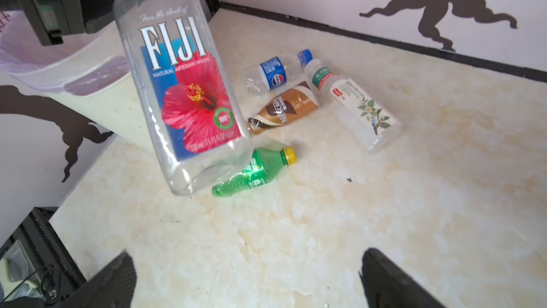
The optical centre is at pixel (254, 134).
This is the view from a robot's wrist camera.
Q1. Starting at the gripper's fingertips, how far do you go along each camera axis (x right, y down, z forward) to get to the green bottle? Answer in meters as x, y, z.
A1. (0.024, 0.018, 0.306)

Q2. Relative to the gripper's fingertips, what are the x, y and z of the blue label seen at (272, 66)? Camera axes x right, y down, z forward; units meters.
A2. (0.053, -0.172, 0.400)

